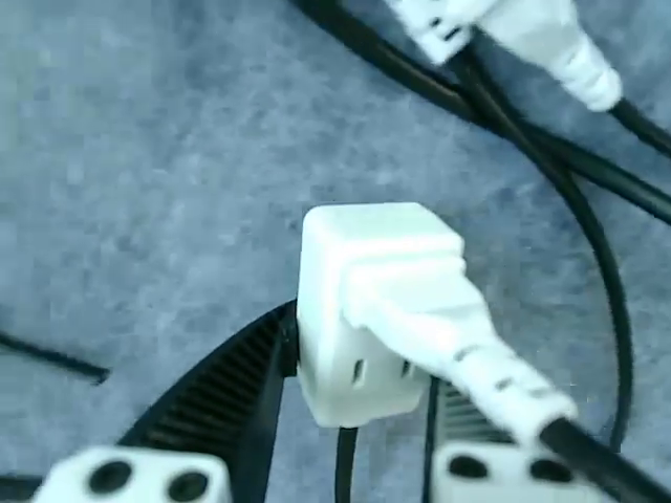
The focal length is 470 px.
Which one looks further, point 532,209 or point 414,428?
point 414,428

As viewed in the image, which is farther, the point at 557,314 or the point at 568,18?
the point at 557,314

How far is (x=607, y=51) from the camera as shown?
10.4 cm

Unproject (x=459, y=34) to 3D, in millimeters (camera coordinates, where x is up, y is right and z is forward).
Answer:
(44, 25, 97)

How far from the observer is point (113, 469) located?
7.3 cm

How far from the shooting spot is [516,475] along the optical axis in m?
0.07

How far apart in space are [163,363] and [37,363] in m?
0.04

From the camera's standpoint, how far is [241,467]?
0.08 meters

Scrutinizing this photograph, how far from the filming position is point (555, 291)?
5.05 inches

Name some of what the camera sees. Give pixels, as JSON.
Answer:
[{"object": "socket", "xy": [369, 227]}]

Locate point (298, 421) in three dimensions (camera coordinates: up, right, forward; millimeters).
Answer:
(-54, -12, 152)

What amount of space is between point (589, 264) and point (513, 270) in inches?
0.77

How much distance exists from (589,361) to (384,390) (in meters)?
0.07

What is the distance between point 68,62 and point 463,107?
9.1 cm

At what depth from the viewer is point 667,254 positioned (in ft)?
0.40

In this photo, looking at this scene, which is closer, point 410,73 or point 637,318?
point 410,73

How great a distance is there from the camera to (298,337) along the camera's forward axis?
12.1cm

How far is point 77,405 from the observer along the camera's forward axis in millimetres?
153
